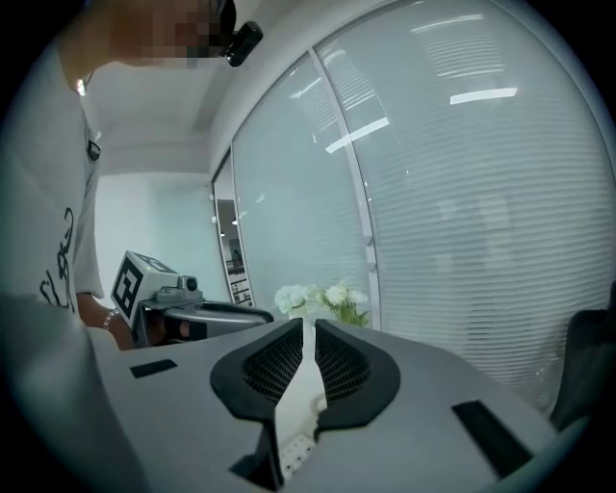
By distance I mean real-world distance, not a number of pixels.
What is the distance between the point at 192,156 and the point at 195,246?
4.268 ft

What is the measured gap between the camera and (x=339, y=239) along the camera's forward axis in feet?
1.843

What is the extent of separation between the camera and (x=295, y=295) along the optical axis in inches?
16.97

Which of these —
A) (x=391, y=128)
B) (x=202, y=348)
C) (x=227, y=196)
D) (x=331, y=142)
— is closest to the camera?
(x=202, y=348)

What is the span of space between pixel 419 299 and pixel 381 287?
0.137 meters

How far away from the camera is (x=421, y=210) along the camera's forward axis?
376mm

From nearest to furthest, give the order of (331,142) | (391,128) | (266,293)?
(391,128)
(331,142)
(266,293)

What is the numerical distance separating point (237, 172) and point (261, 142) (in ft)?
1.266

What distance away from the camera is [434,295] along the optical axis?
36.9 cm

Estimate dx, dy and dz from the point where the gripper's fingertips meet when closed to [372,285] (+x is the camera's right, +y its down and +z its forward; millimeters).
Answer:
(233, 85, 383)

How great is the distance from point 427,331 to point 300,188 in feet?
2.549

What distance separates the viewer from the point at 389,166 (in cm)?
41.6

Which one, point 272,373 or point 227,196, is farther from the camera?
point 227,196

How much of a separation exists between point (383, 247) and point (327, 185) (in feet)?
1.066

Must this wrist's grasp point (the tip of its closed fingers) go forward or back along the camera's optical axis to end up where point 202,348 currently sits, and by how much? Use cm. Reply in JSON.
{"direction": "back", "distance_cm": 5.3}

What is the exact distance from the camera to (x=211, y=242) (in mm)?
1689

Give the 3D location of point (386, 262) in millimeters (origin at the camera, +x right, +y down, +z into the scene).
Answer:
(267, 53, 467)

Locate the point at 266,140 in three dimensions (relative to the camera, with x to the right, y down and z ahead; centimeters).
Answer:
(-27.2, -68.0, 78.5)

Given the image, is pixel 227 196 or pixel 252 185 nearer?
pixel 252 185

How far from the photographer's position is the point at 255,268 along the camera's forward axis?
102.3 cm

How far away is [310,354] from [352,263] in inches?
15.00

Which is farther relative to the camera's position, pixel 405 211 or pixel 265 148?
pixel 265 148

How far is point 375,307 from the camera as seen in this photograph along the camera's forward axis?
0.484 m

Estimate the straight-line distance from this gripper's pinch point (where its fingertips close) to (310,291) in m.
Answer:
0.342

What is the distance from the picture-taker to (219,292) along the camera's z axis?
167.9 cm

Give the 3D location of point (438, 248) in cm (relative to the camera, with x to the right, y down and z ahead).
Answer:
(39.1, 0.6, 35.5)

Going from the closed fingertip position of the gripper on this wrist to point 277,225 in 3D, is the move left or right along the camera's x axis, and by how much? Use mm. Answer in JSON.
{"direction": "left", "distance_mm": 168}
